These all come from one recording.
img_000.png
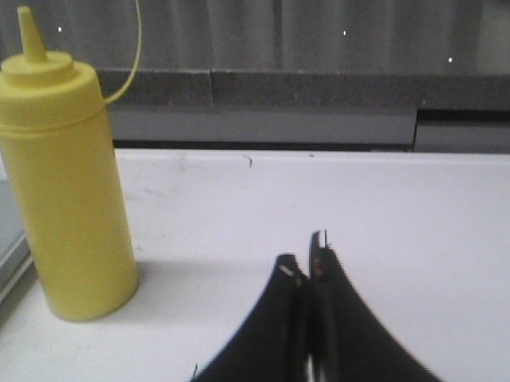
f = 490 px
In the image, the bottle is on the left.
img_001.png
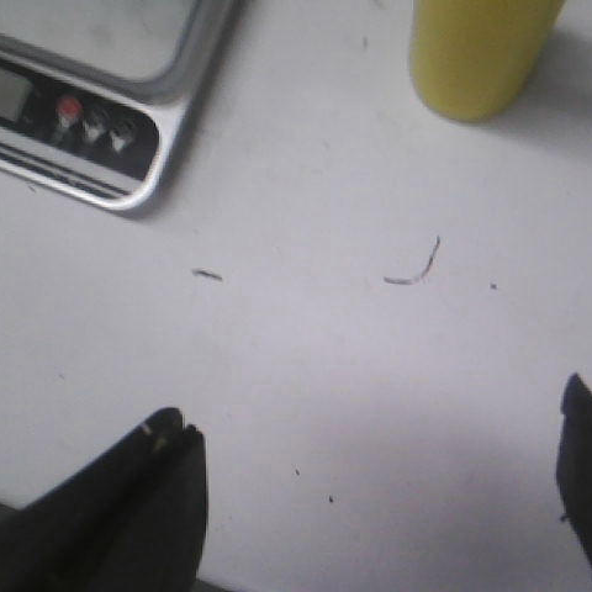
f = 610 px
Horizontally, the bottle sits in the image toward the right.
